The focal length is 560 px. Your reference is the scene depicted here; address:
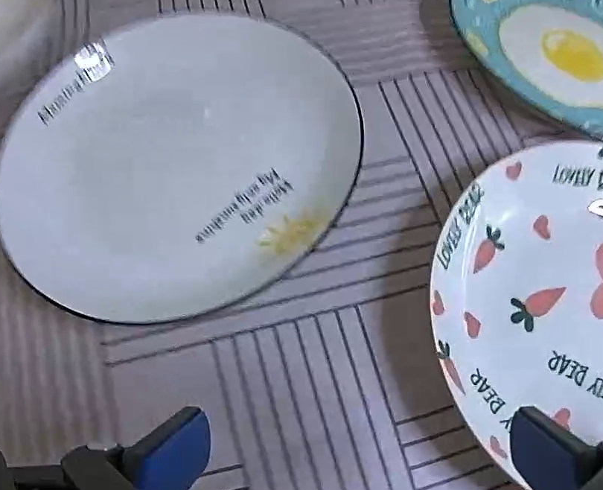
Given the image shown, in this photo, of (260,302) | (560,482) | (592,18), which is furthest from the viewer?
(592,18)

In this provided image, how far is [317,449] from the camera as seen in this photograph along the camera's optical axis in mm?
250

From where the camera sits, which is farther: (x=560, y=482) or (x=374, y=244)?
(x=374, y=244)

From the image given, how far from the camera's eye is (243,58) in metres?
0.32

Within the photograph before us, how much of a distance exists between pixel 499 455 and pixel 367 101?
21.4 centimetres

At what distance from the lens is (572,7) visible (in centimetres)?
37.1

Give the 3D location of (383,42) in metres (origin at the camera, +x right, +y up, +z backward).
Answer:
(0.052, 0.135, -0.355)

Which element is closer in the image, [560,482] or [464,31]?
[560,482]

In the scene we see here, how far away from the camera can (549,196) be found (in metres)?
0.28

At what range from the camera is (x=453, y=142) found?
0.32m

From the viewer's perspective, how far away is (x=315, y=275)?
0.28m

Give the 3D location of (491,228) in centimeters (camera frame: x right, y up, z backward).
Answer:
(9.4, 0.9, -27.0)

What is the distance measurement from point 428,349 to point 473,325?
0.03 m

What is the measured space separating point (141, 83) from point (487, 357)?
244mm

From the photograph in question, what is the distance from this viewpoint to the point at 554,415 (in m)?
0.24

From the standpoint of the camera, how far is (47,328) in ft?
0.90

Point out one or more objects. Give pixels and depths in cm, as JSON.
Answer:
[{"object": "rabbit-and-carrot plate", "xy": [601, 303], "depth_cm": 26.3}, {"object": "large white plate", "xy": [177, 169], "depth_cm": 29.8}, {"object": "blue fried-egg plate", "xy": [579, 46], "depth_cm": 35.2}, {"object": "striped mat", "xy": [318, 363], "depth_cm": 26.8}]

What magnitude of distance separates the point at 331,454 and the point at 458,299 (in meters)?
0.09
